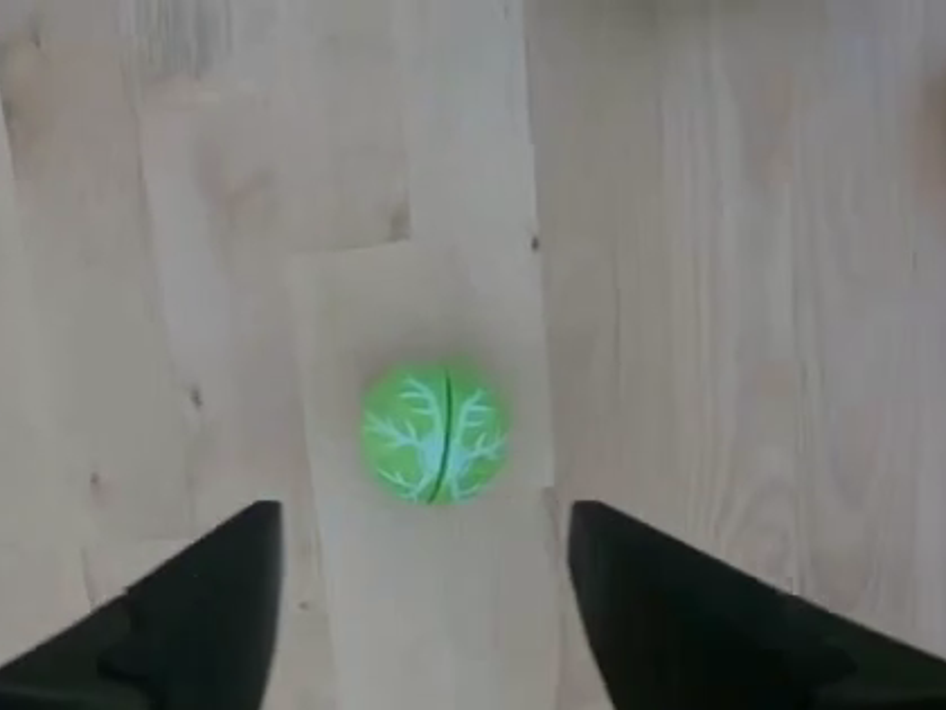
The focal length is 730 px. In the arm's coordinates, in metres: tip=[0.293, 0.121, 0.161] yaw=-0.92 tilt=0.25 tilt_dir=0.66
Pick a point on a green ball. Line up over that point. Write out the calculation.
Green ball: at (438, 420)
Where the gripper would land: (401, 434)
Error right in the picture ≈ 0.012 m
Error up in the picture ≈ 0.005 m
Picture right, in the arm's axes = (cos(yaw), sin(yaw)) = (cos(-0.92), sin(-0.92)) = (0.606, -0.796)
Picture up, in the arm's axes = (-sin(yaw), cos(yaw)) = (0.796, 0.606)
Move = error right × picture right + error up × picture up = 0.012 × (0.606, -0.796) + 0.005 × (0.796, 0.606) = (0.011, -0.007) m
Target = tip + move = (0.293, 0.121) + (0.011, -0.007) = (0.304, 0.114) m
Distance to move = √(0.011² + (-0.007)²) = 0.013 m
Already lined up (within 0.02 m)? 0.013 < 0.02, so yes
